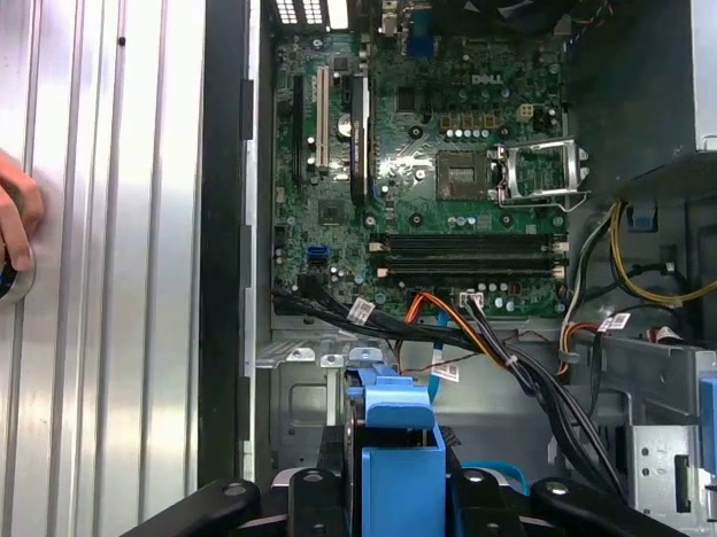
(1) Tell me the distance from the camera to the surface at (108,258). In centimetres, please. Tell me briefly.
Solution: About 41.2 cm.
(2) Ranking the disk near (398,450) and the surface at (549,413) by distance from the camera, which comes out farther? Tell me briefly.
Solution: Farther: the surface at (549,413)
(3) is the surface at (15,259) further away than 20 cm from cam
True or false?
Solution: True.
